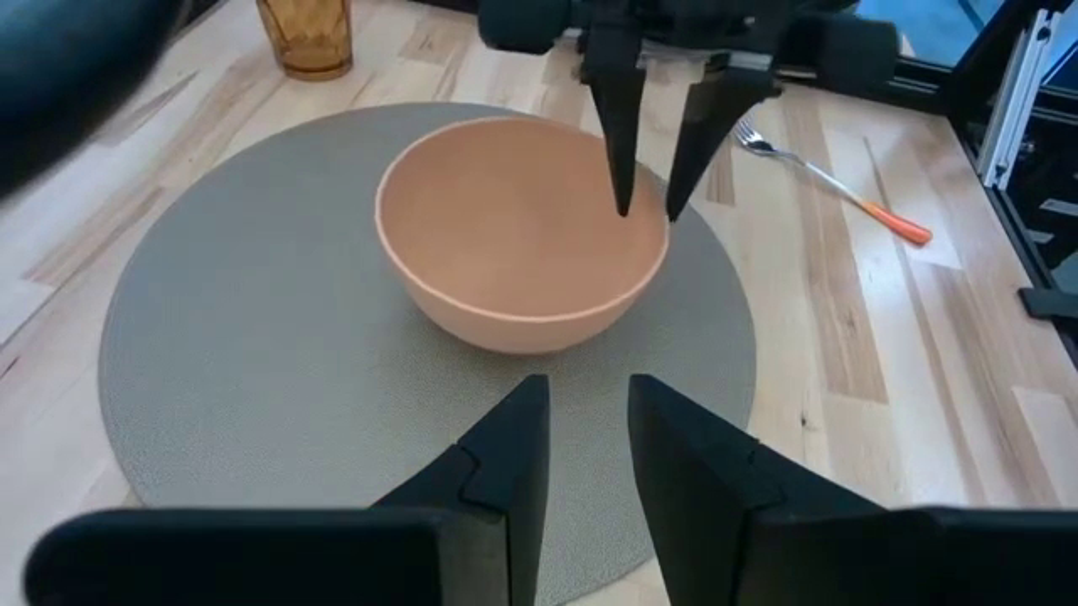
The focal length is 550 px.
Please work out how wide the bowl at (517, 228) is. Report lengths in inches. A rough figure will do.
6 in

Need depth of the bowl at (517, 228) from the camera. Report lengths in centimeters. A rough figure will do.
34 cm

